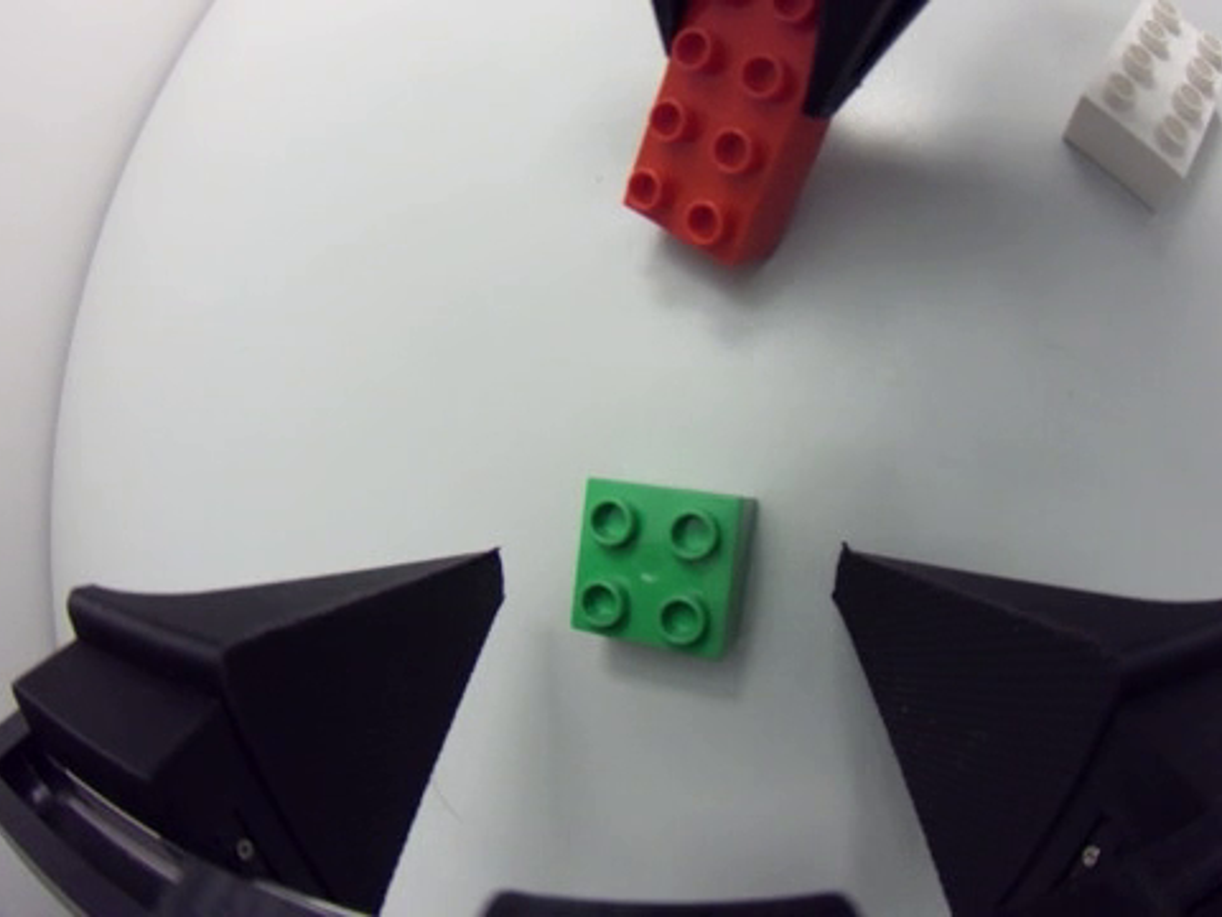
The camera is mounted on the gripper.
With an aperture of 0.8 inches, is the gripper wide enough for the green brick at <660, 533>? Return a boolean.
False
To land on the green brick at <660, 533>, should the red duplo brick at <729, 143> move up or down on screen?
Down.
